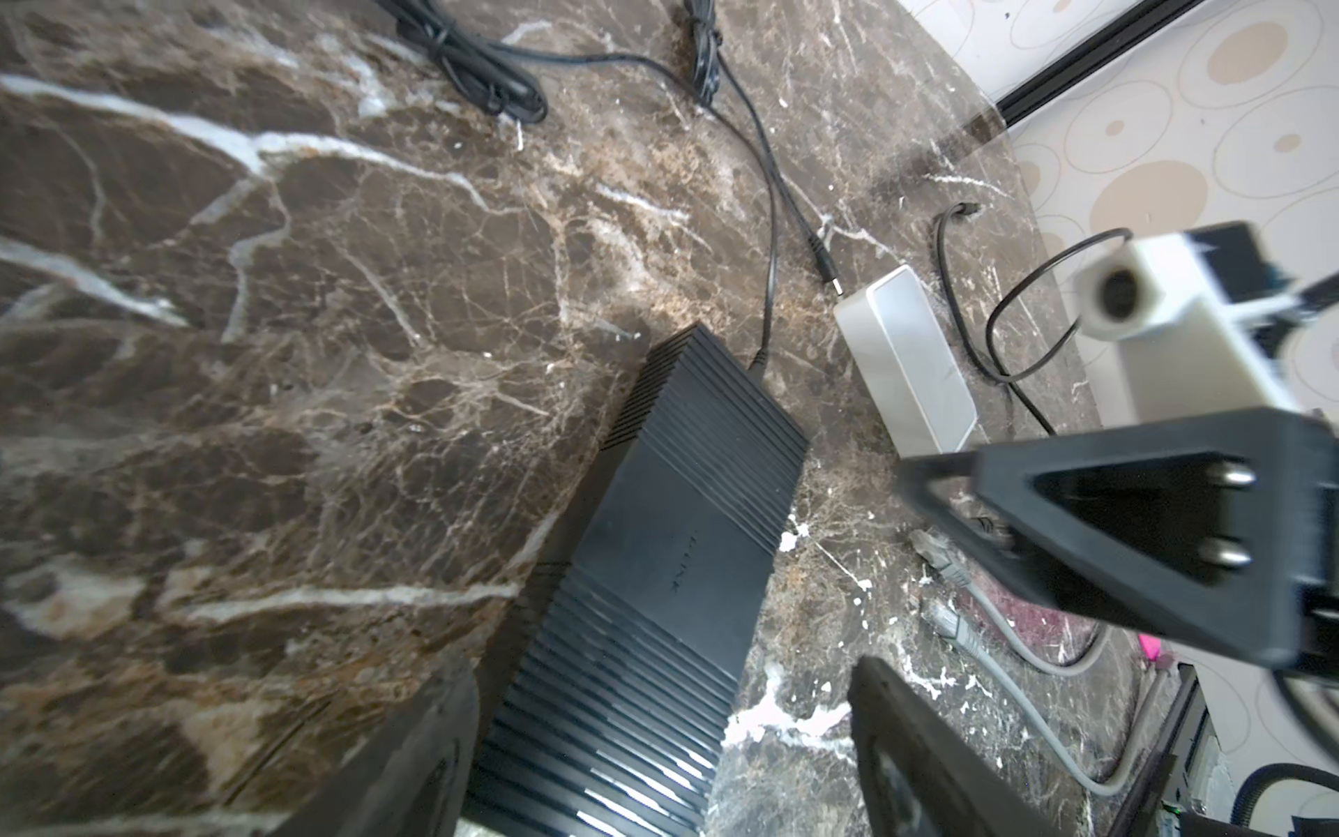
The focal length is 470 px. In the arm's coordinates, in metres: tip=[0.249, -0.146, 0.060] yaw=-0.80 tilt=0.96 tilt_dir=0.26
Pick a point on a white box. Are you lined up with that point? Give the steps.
White box: at (905, 354)
Going straight down, the gripper lands at: (592, 672)
Error right in the picture ≈ 0.187 m
Error up in the picture ≈ 0.134 m
Picture right, in the arm's axes = (cos(yaw), sin(yaw)) = (cos(-0.80), sin(-0.80)) = (0.697, -0.717)
Picture up, in the arm's axes = (-sin(yaw), cos(yaw)) = (0.717, 0.697)
Move = error right · picture right + error up · picture up = 0.187 · (0.697, -0.717) + 0.134 · (0.717, 0.697) = (0.226, -0.041) m
Target = tip + move = (0.249, -0.146) + (0.226, -0.041) = (0.475, -0.187) m
Distance to move = √(0.226² + (-0.041)²) = 0.230 m
Lined up (within 0.02 m)? 0.230 ≥ 0.02, so no
